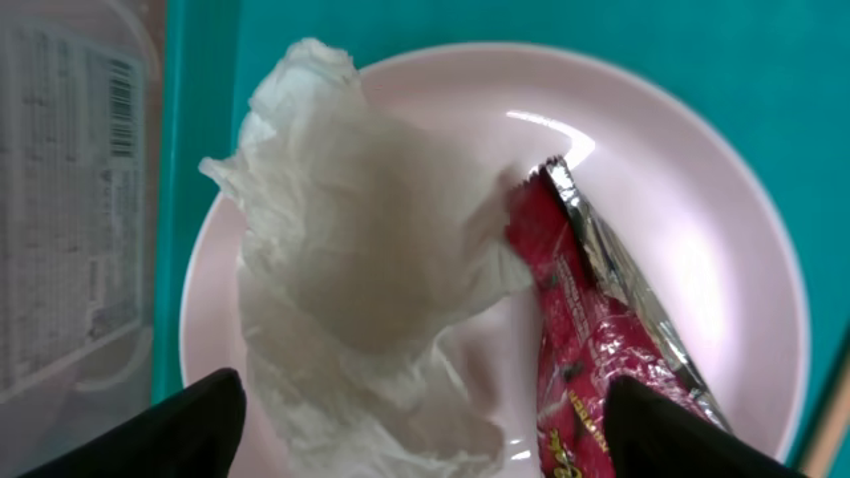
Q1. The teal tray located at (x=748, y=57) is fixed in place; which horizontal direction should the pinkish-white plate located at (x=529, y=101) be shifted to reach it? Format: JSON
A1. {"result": "right"}

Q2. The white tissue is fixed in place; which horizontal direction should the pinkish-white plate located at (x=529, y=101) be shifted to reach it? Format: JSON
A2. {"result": "left"}

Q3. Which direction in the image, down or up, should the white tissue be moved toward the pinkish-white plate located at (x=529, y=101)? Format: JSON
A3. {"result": "up"}

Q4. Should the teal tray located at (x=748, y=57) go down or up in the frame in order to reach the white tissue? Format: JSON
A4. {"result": "down"}

